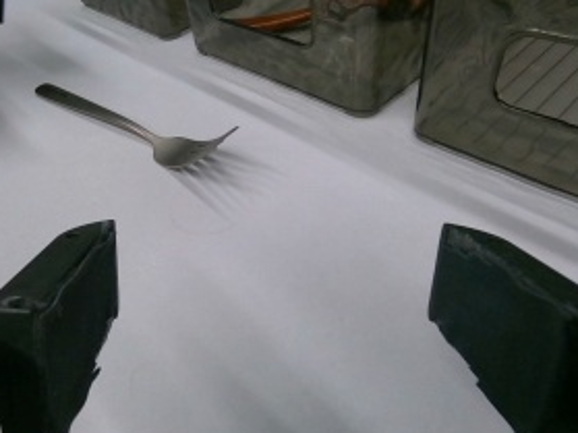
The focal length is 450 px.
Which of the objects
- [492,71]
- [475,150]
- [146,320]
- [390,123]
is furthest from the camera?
[390,123]

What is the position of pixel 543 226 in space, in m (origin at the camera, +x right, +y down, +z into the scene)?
(0.095, 0.004, 0.184)

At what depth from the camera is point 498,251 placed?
86 mm

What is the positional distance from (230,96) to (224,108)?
0.043 feet

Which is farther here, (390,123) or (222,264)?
(390,123)

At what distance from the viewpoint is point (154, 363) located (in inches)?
6.11

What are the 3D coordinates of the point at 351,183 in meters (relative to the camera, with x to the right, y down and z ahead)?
(0.027, -0.015, 0.208)

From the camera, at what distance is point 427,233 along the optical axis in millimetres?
186

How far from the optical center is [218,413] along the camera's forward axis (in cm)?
14.2

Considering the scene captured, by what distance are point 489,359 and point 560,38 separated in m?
0.130

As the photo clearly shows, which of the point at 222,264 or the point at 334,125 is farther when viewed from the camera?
the point at 334,125

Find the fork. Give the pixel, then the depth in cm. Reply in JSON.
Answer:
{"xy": [133, 123], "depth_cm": 25.5}

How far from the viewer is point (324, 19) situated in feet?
0.712

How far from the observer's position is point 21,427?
0.063 metres

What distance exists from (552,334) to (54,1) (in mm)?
498

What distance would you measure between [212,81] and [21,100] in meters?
0.137

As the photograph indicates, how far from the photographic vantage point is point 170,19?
0.323m

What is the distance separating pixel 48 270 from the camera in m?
0.070
